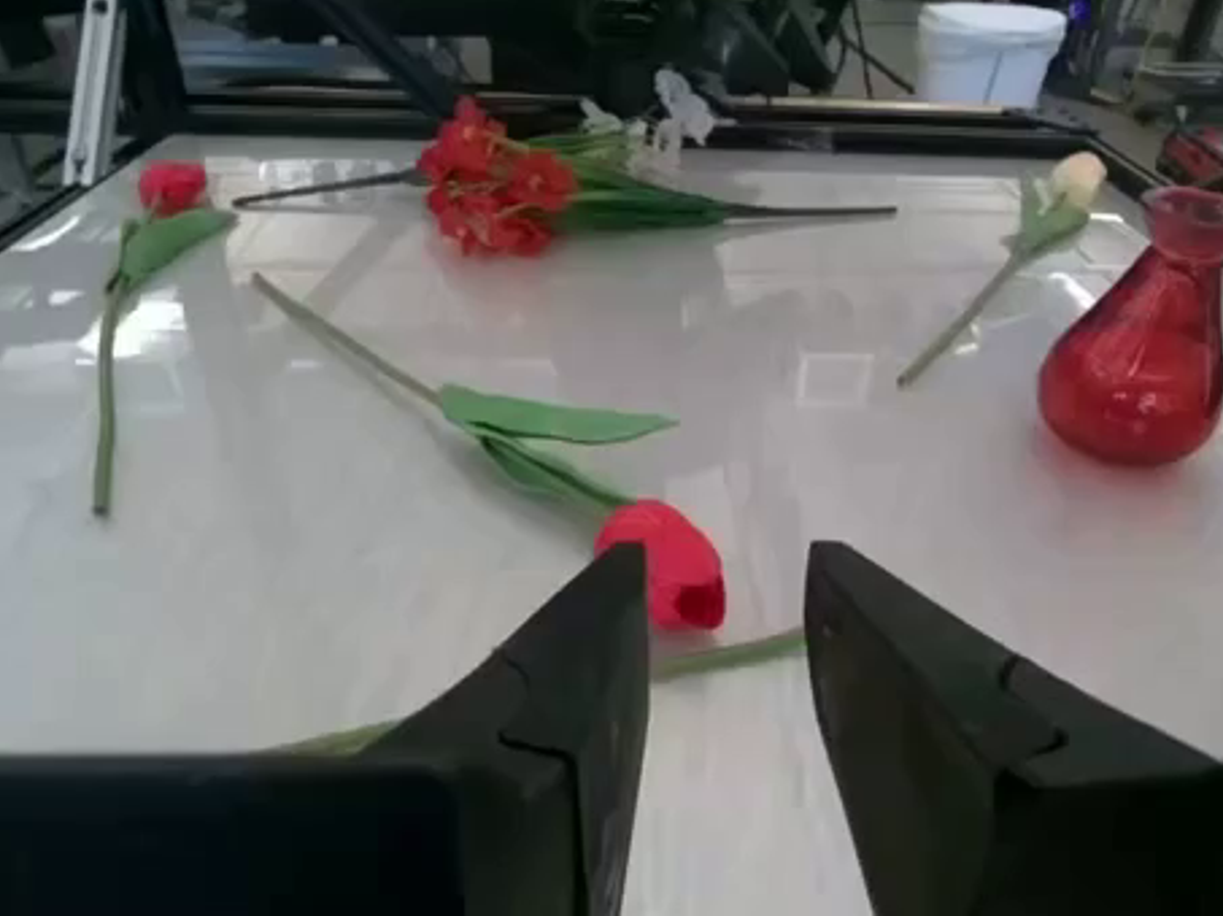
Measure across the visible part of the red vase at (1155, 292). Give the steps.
Actual span ~ 11.0 cm
Edges: (1113, 461), (1182, 186)
Span in pixels = sqrt((1182 - 1113)**2 + (461 - 186)**2) = 284 px
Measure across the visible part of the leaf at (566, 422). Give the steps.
Actual span ~ 8.1 cm
Edges: (442, 404), (642, 434)
Span in pixels = sqrt((642 - 442)**2 + (434 - 404)**2) = 202 px
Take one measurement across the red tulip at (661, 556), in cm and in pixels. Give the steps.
Actual span ~ 5.2 cm
Edges: (621, 506), (717, 626)
Span in pixels = sqrt((717 - 621)**2 + (626 - 506)**2) = 154 px
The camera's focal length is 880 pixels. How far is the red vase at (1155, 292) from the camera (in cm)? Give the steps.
Depth = focal length * actual span / span in pixels = 880 * 11.0 / 284 = 34.1 cm
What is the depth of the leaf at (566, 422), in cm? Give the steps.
Depth = focal length * actual span / span in pixels = 880 * 8.1 / 202 = 35.3 cm
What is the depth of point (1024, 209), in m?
0.587
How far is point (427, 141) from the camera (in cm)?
66.7
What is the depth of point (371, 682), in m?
0.258
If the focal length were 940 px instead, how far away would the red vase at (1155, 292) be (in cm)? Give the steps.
Depth = focal length * actual span / span in pixels = 940 * 11.0 / 284 = 36.4 cm
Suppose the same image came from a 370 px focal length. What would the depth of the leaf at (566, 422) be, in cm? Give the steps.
Depth = focal length * actual span / span in pixels = 370 * 8.1 / 202 = 14.8 cm
